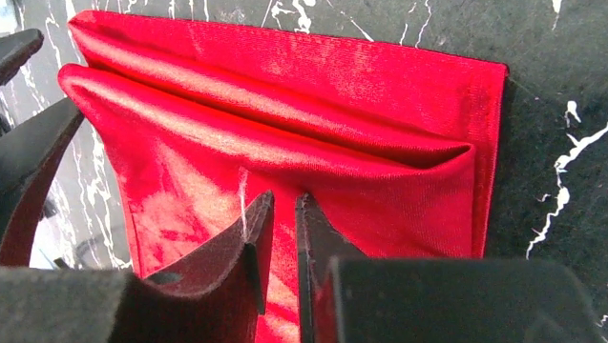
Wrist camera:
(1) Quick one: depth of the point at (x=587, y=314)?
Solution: 32 millimetres
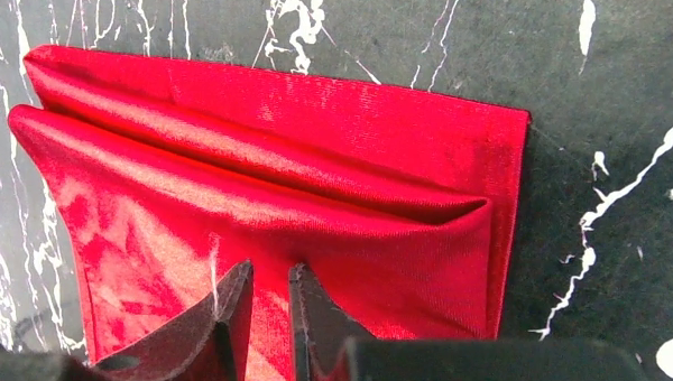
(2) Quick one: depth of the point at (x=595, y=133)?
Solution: 108 millimetres
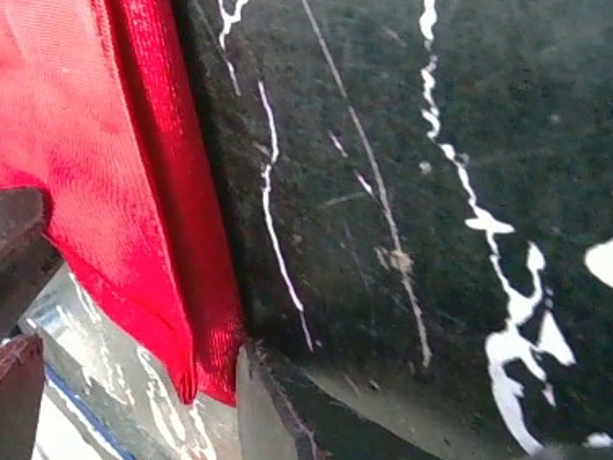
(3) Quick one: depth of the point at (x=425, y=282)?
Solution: 99 millimetres
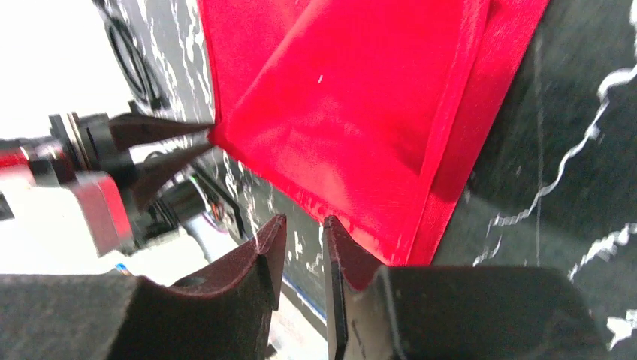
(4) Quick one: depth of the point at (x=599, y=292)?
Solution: 126 millimetres
